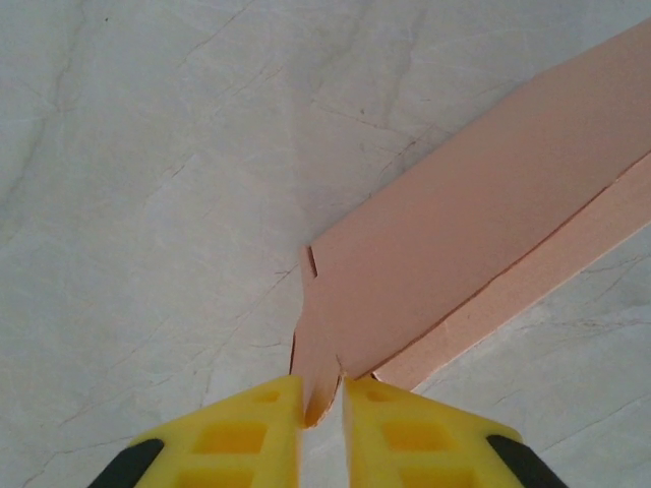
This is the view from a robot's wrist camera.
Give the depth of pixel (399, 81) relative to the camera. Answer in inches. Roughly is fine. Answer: 8 in
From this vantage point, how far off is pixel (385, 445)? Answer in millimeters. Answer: 62 mm
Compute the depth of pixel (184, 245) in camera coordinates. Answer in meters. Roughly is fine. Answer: 0.22 m
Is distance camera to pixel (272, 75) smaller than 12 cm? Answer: No
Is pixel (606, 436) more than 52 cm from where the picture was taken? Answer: No
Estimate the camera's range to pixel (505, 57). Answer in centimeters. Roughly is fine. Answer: 21 cm
